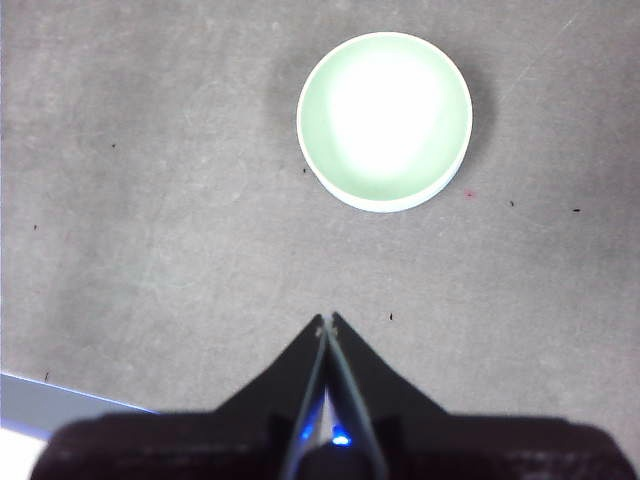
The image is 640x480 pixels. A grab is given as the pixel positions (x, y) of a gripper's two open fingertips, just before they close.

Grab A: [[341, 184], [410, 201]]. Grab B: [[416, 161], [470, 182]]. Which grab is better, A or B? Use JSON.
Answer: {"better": "B", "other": "too_narrow"}

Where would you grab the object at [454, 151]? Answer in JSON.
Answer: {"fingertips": [[360, 225], [390, 160]]}

